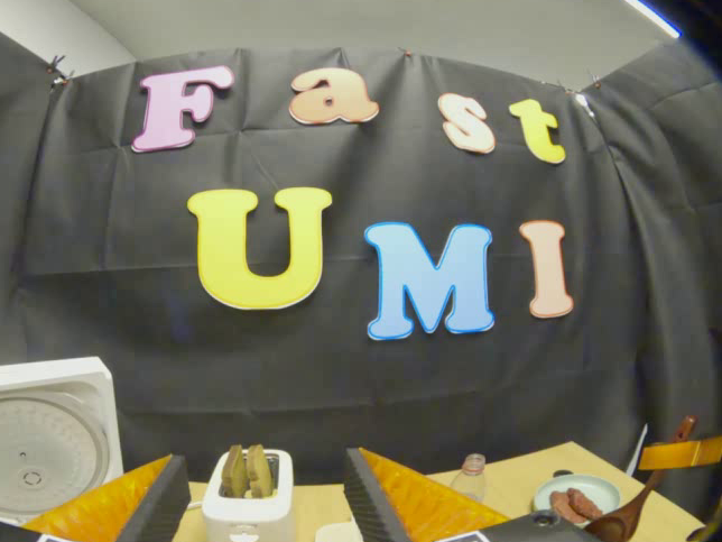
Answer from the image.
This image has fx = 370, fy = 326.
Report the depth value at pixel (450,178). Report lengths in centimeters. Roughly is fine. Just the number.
98
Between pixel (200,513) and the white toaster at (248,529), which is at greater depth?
pixel (200,513)
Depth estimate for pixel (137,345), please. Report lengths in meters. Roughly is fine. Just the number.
0.75
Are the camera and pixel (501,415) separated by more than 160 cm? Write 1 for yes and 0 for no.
0
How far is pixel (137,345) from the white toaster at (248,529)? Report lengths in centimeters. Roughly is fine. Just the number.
60
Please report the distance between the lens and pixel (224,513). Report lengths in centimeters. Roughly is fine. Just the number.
38
